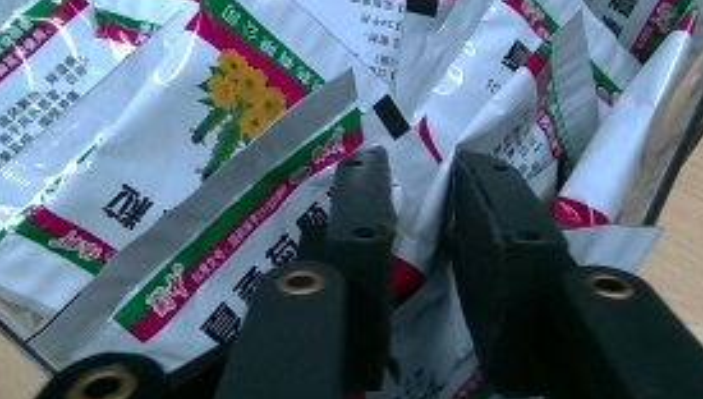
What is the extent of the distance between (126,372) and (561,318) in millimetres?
52

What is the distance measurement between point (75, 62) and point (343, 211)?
0.281 ft

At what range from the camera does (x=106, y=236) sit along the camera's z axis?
0.105 m

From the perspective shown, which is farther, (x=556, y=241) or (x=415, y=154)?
(x=415, y=154)

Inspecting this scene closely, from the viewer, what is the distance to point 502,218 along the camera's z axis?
7.9cm

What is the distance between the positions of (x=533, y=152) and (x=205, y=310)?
7.4 centimetres

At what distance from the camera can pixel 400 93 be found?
130 millimetres

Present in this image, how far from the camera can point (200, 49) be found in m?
0.112

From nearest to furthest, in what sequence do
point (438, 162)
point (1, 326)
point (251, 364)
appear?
point (251, 364) < point (1, 326) < point (438, 162)

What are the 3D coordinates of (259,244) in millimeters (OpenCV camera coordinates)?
(-18, 8, 108)

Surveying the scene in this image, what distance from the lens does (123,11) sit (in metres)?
0.131

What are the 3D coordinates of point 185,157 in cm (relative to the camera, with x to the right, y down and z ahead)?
(-3.2, -0.8, 10.9)

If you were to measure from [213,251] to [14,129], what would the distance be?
0.204ft

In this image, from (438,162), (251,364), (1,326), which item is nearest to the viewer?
(251,364)

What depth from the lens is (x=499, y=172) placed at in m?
0.092

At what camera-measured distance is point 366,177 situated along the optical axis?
0.329ft

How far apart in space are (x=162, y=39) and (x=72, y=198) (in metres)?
0.041

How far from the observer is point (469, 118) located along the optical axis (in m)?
0.120

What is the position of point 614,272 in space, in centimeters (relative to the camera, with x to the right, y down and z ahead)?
(3.5, 1.0, 7.2)

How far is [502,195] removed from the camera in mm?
85

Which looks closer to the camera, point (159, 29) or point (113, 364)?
point (113, 364)

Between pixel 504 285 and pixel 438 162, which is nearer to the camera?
pixel 504 285

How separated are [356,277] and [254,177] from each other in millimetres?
38
